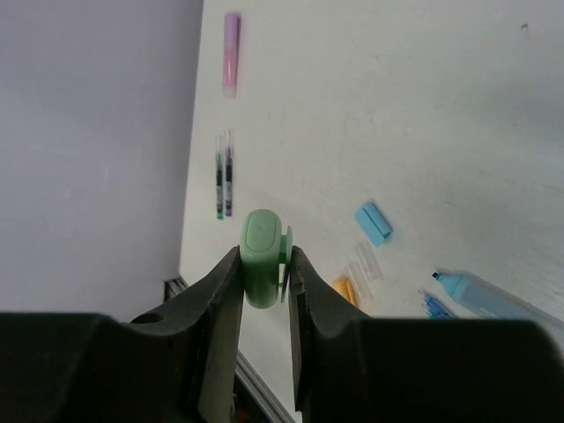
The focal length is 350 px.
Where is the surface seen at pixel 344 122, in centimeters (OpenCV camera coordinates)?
(6.8, -10.2, 37.6)

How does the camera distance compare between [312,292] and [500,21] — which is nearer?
[312,292]

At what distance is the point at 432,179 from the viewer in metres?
0.308

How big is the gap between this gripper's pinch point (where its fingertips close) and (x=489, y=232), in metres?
0.215

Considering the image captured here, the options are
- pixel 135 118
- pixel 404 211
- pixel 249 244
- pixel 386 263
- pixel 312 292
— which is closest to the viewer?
pixel 312 292

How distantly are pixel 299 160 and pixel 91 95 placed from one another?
0.395 metres

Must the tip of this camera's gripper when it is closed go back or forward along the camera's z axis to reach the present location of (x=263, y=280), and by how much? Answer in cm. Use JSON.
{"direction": "back", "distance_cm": 2.0}

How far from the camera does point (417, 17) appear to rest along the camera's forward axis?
0.301 metres

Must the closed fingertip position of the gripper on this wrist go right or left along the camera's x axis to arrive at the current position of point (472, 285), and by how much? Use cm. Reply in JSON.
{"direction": "right", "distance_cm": 16.3}

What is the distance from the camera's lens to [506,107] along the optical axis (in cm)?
25.7

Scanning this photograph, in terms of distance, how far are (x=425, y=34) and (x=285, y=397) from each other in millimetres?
501

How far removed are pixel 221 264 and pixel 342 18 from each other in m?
0.342

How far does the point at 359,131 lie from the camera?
36.1 centimetres

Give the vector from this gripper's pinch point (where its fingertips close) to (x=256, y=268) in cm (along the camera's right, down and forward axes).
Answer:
(-0.3, 0.2, -2.5)

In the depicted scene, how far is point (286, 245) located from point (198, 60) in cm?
58.3

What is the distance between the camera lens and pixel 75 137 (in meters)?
0.588

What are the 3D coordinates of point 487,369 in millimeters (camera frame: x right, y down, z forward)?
(19, 14, 31)

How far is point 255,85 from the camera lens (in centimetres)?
48.9

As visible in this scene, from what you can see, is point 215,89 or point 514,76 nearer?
point 514,76

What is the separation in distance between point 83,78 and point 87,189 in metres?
0.195

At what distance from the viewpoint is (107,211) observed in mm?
674

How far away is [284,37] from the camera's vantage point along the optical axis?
0.433 meters

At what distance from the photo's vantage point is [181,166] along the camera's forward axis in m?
0.735

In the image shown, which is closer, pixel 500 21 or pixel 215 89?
pixel 500 21

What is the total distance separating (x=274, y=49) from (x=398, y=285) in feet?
1.084

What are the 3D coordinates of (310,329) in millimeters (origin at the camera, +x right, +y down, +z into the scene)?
(6, 23, 71)

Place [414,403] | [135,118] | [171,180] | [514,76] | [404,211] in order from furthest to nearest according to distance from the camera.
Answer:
[171,180] > [135,118] > [404,211] > [514,76] > [414,403]
